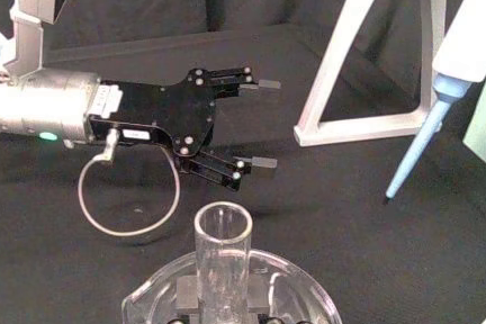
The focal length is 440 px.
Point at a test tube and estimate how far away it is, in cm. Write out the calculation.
Location: (224, 224)
Edge pixels: (197, 290), (246, 290)
Apparent size = 246 - 197 = 49 px
Real size: about 1.6 cm
Depth = focal length * real size / apparent size = 440 * 1.6 / 49 = 14.4 cm
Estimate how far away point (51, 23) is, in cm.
26.7
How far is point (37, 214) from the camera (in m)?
0.431
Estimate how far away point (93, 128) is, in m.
0.359
